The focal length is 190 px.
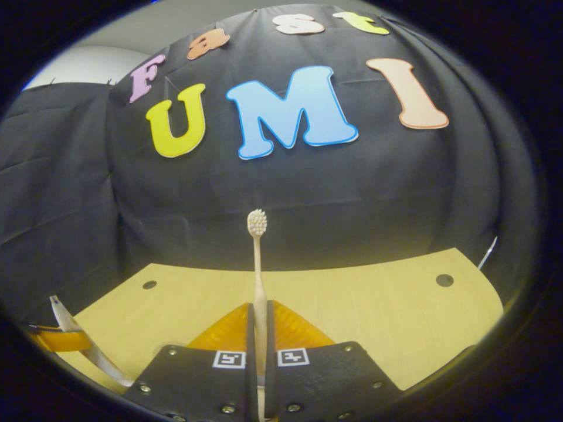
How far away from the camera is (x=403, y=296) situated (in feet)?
1.041

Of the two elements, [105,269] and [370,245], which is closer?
[370,245]

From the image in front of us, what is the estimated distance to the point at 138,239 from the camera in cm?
79.0

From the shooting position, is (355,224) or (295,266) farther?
(295,266)

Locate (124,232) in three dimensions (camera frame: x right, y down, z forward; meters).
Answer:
(-0.869, 0.135, 0.775)

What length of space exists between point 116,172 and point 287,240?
101.4cm

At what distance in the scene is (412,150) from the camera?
0.423 meters

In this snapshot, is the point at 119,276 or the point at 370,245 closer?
the point at 370,245

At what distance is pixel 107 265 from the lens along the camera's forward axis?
60.3cm

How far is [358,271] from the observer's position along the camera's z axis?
0.469 metres

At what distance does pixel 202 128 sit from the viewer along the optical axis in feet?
1.922

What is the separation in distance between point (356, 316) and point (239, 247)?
0.471 metres

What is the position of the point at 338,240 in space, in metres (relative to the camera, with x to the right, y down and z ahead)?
(0.173, 0.098, 0.551)

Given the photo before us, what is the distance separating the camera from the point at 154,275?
1.788 ft

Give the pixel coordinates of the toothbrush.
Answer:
(257, 275)

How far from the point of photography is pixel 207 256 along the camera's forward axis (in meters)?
0.702

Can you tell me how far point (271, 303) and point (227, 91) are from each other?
0.715 meters

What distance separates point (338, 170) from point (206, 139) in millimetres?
464
